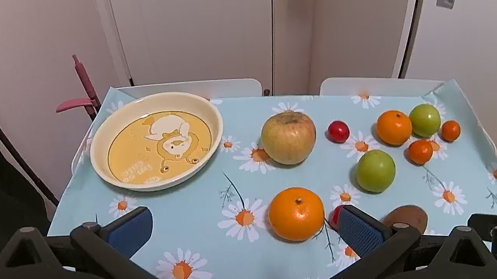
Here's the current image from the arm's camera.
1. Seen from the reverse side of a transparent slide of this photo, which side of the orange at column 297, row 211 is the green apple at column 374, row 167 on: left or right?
Left
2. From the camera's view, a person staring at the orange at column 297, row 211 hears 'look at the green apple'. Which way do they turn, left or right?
Right
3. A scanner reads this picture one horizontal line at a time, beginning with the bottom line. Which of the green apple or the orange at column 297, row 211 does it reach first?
The orange
